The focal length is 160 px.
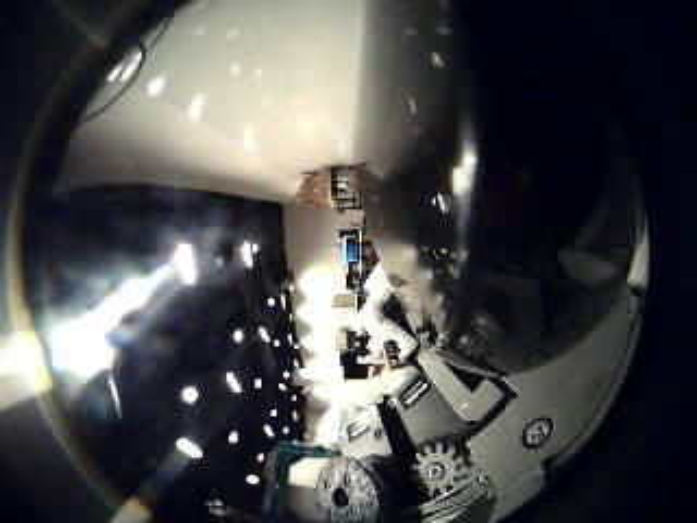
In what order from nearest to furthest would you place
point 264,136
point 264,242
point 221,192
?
1. point 264,136
2. point 221,192
3. point 264,242

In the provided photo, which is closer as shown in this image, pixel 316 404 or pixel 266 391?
pixel 266 391

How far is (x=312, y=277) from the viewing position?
5610mm

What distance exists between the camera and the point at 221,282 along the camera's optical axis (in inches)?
114.05

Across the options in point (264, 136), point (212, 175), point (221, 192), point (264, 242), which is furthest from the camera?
point (264, 242)

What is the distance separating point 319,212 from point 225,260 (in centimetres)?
331.0

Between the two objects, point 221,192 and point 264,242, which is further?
point 264,242

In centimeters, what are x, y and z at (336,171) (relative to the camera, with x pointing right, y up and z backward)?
(-14.6, 119.3, -208.1)

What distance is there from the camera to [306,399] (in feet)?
18.484

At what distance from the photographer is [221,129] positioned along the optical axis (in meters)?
0.869

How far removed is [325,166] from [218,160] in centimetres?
135.5

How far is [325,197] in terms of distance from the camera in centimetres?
213.0

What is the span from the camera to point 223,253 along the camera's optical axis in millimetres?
3006

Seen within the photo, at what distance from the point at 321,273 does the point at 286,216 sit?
2427 mm

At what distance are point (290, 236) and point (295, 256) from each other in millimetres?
725

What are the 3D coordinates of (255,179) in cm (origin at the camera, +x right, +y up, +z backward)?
(-153.3, 131.9, -237.3)

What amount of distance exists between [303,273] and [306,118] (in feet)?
16.767

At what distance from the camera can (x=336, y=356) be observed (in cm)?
558.2

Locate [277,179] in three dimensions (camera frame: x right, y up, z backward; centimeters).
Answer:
(-118.7, 134.1, -251.1)

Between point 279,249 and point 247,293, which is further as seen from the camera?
point 279,249

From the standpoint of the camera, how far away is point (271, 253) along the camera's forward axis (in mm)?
4887

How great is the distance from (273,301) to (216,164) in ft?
13.751

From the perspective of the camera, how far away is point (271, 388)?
383.7 centimetres
